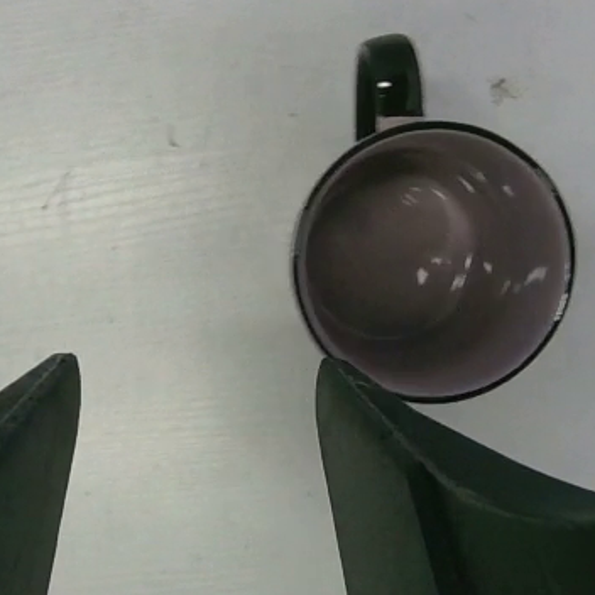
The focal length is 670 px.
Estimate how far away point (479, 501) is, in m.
0.068
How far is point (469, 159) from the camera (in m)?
0.230
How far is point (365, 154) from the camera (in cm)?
21.8
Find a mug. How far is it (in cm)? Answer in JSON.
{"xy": [433, 244], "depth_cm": 28.6}
